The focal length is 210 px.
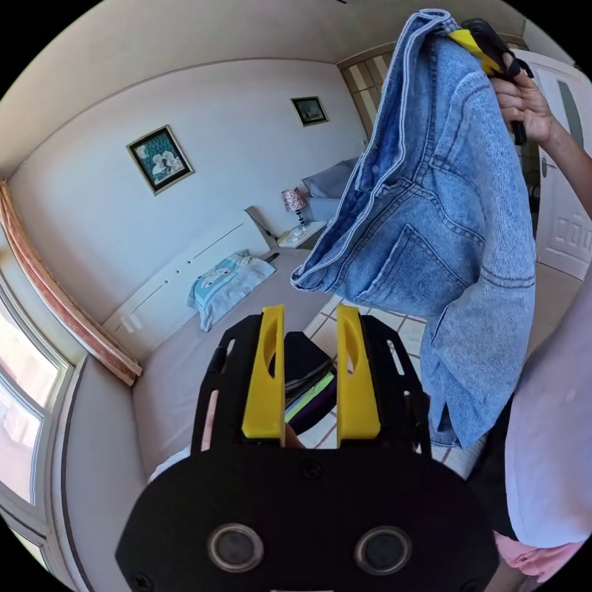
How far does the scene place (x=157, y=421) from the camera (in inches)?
41.58

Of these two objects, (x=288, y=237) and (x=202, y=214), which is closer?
(x=202, y=214)

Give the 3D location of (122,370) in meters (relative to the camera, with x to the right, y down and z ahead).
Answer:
(-1.539, 0.623, 1.373)

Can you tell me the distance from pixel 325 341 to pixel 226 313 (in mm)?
1017

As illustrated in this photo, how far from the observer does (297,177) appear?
2585 mm

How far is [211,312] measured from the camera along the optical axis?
1715 millimetres

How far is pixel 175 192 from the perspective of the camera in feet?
5.819

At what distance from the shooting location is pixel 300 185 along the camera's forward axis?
8.634ft

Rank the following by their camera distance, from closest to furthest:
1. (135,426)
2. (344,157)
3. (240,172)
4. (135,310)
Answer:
(135,426) < (135,310) < (240,172) < (344,157)

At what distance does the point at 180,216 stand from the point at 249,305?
1.231 meters

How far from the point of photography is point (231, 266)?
199.1 centimetres

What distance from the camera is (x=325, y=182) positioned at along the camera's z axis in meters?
2.579

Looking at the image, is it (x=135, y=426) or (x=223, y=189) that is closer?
(x=135, y=426)

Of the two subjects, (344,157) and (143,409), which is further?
(344,157)

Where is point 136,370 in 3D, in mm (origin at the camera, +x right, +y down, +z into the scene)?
(-1450, 643, 1472)

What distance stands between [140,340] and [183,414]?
1192 mm

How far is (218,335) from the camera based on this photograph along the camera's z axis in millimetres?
1511

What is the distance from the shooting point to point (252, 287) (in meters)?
1.844

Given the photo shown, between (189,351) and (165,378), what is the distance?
11.68 inches

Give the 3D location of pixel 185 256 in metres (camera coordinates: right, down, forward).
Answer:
(-1.137, -0.417, 1.951)

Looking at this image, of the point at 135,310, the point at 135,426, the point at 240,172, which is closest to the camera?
the point at 135,426

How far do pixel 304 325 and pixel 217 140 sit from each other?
222.7 cm

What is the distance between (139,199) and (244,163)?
1.229 metres
